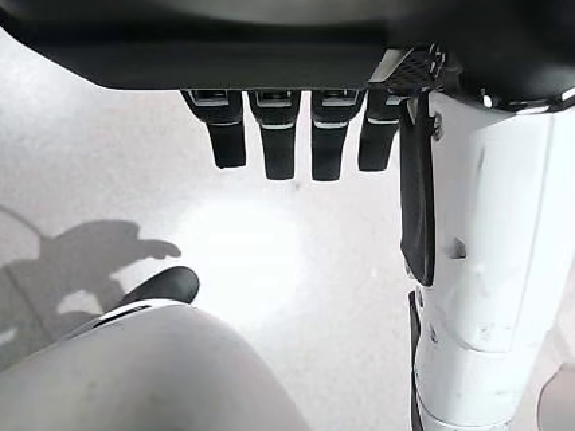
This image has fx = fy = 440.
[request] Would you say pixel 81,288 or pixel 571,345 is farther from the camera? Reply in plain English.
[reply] Pixel 571,345 is farther.
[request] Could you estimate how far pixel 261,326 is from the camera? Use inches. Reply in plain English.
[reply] The camera is 30.0 inches from pixel 261,326.
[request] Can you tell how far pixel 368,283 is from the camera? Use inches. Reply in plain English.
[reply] Approximately 31.7 inches.
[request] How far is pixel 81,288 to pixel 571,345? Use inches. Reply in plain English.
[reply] 36.8 inches or so.
